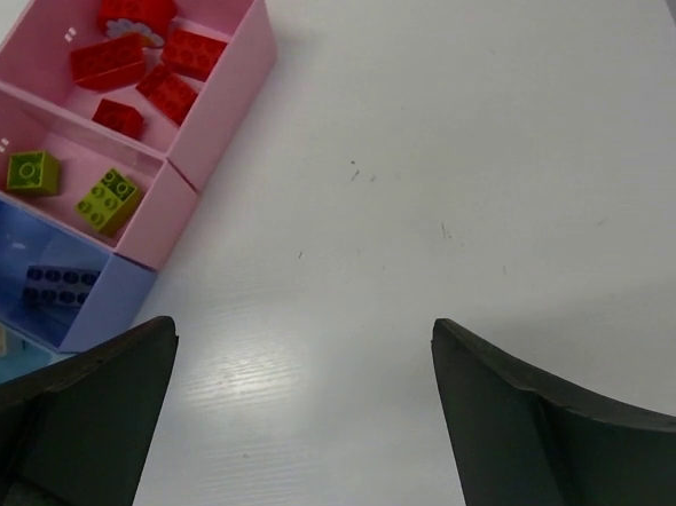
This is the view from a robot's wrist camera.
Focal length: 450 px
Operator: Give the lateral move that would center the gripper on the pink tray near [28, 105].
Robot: 22.4 centimeters to the left
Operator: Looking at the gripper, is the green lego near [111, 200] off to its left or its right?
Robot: left
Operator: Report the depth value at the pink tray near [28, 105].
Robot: 34.7 centimeters
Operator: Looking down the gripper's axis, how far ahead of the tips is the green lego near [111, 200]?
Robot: 19.7 centimeters
